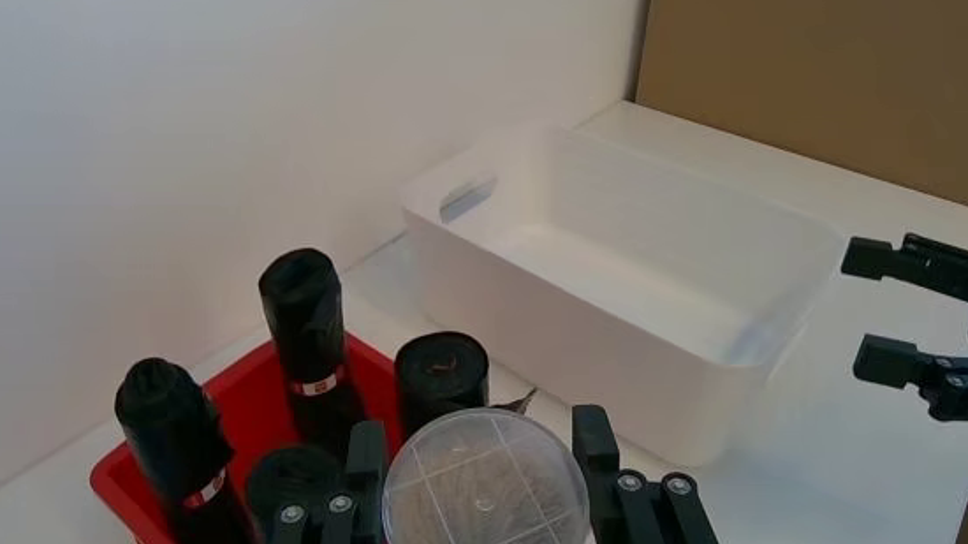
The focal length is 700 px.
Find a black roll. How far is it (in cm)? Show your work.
Pixel: (442, 365)
Opposite edges: (399, 390), (487, 366)
Apparent size = sqrt((487 - 399)^2 + (390 - 366)^2) = 91 px
Real size: about 4.4 cm
Distance from the camera = focal length * real size / apparent size = 700 * 4.4 / 91 = 33.8 cm
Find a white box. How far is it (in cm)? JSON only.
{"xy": [646, 289], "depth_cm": 62.6}
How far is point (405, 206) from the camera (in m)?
0.539
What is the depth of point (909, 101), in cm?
74.7
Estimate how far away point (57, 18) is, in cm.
38.6
